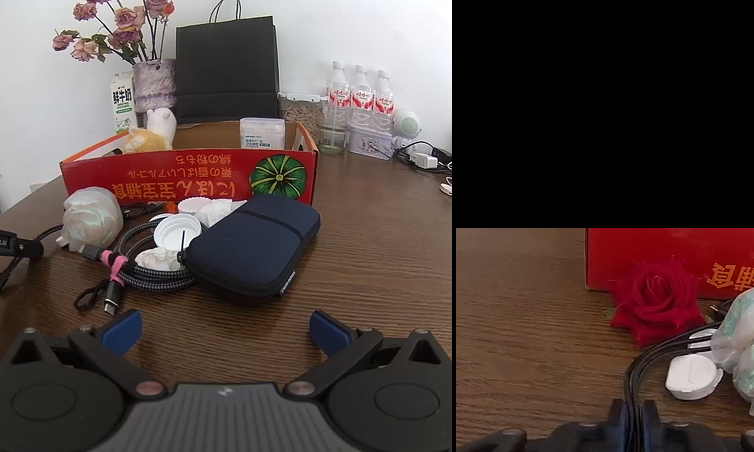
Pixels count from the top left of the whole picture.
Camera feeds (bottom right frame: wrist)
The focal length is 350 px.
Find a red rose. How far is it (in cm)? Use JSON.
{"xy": [658, 301], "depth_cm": 20.8}
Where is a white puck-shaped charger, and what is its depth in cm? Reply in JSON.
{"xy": [691, 378], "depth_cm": 18.3}
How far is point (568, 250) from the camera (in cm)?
29.7
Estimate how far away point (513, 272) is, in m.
0.265
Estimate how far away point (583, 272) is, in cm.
27.2
